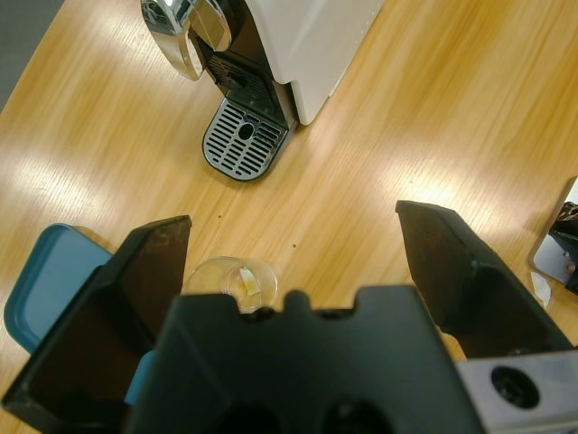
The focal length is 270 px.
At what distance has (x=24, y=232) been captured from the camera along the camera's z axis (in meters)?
0.356

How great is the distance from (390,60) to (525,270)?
26.9 cm

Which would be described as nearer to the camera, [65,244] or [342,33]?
[342,33]

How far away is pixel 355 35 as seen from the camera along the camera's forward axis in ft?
0.909

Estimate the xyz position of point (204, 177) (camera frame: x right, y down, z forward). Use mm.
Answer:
(-110, -69, 325)

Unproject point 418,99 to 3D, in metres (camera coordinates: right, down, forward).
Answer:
(0.137, -0.150, 0.296)

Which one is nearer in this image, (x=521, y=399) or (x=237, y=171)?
(x=521, y=399)

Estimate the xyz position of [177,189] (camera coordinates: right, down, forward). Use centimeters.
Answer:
(-14.4, -5.5, 32.9)

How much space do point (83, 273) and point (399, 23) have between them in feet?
1.597

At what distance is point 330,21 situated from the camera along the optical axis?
0.213 metres

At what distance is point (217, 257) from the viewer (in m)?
0.318

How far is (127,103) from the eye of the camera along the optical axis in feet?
1.126

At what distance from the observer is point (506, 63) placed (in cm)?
28.5

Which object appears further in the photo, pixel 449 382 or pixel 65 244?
pixel 65 244

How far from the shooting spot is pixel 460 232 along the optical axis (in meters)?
0.083

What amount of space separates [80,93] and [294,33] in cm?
34.0

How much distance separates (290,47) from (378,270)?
222 mm

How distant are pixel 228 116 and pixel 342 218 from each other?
0.171 m

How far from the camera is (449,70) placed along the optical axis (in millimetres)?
293

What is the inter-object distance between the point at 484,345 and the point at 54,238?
1.494ft

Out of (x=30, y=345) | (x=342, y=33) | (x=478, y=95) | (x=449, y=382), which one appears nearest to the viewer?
(x=449, y=382)

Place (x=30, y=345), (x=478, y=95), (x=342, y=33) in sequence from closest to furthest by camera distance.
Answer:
1. (x=342, y=33)
2. (x=478, y=95)
3. (x=30, y=345)

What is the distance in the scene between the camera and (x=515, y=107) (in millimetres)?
282
